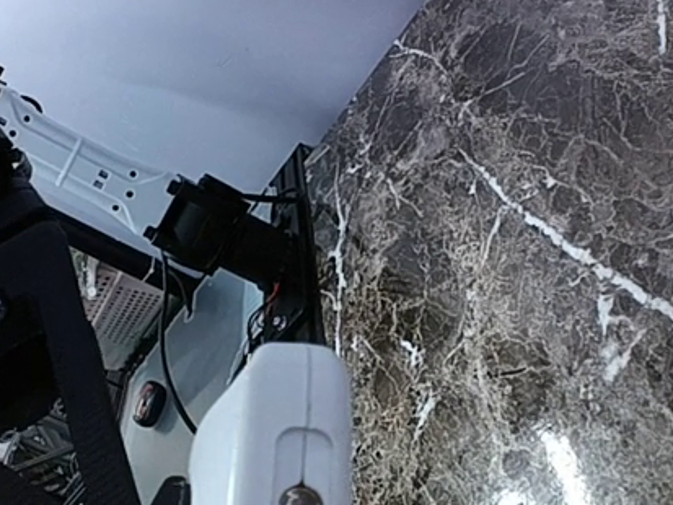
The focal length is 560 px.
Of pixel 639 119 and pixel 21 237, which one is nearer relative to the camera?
pixel 21 237

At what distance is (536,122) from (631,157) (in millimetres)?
90

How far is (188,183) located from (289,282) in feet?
0.46

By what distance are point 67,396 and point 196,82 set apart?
612mm

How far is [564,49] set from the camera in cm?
34.6

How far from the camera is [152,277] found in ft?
2.71

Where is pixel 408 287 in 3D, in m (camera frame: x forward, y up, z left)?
(0.393, -0.025, -0.051)

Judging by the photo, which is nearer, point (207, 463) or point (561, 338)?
point (207, 463)

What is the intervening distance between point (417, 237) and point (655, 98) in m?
0.20

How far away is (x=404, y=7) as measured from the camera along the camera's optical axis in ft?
2.03

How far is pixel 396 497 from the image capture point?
303mm

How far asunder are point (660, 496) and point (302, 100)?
0.60 meters

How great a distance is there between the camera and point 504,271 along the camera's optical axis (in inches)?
12.49

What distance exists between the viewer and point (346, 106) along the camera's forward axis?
2.145ft

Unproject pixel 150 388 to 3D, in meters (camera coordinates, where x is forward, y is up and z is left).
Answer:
(0.728, -0.191, 0.252)

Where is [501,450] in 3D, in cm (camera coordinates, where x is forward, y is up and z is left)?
(26.1, -9.8, -8.4)

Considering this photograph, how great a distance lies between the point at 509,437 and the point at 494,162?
0.19 meters

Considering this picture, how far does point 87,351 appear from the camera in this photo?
0.376 feet

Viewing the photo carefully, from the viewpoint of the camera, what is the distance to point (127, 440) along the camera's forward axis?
0.79 meters

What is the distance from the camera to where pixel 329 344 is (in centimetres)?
44.8

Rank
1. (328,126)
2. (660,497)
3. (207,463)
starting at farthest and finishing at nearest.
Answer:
1. (328,126)
2. (660,497)
3. (207,463)

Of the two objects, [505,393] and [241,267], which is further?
[241,267]

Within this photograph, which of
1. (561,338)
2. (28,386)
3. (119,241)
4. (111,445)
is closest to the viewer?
(111,445)
